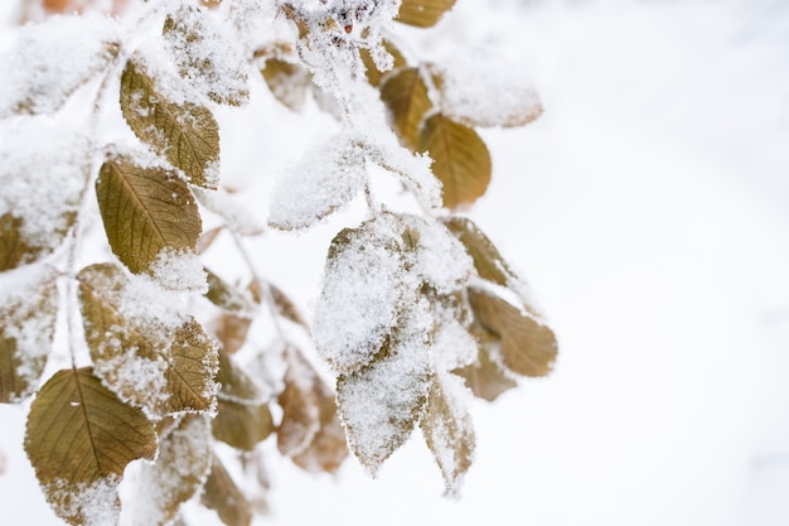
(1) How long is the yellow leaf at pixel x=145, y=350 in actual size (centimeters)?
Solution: 3.8 cm
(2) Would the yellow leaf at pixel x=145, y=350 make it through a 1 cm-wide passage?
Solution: nope
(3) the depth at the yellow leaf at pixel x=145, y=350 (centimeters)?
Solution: 17.3 cm
